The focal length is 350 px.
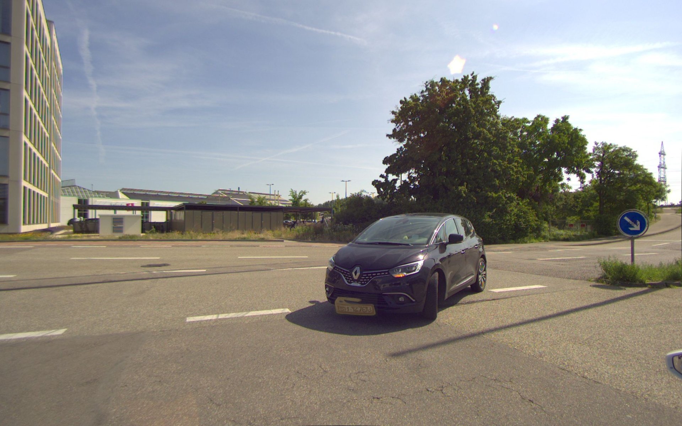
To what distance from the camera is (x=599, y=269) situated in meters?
8.16

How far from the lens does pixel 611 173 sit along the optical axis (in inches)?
1468

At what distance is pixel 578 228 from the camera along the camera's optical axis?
1310 inches

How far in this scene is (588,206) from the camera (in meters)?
36.8

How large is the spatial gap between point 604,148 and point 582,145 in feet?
9.56

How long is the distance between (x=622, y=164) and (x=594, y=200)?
4.39m

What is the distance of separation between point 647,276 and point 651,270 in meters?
0.20

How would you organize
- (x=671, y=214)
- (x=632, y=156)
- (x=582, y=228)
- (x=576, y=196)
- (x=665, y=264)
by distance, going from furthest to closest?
(x=576, y=196)
(x=671, y=214)
(x=632, y=156)
(x=582, y=228)
(x=665, y=264)

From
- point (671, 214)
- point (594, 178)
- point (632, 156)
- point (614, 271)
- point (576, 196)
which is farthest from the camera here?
point (576, 196)

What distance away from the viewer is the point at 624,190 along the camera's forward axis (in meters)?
36.3

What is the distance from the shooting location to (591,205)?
120ft

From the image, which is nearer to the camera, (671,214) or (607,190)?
(607,190)

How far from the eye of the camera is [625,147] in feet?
118

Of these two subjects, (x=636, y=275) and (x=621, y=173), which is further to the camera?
(x=621, y=173)

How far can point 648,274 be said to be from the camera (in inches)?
324

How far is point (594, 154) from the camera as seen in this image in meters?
38.9

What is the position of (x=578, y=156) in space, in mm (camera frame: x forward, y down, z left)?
(37064, -5982, -24895)

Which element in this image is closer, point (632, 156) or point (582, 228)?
point (582, 228)

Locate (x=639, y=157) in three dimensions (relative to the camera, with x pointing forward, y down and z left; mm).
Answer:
(36423, -5793, -30864)

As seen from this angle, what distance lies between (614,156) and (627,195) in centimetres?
473

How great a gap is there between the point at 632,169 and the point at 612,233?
910 centimetres

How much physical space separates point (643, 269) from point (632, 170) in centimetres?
3514

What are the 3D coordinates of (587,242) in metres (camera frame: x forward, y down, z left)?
(16.90, 1.27, -11.78)
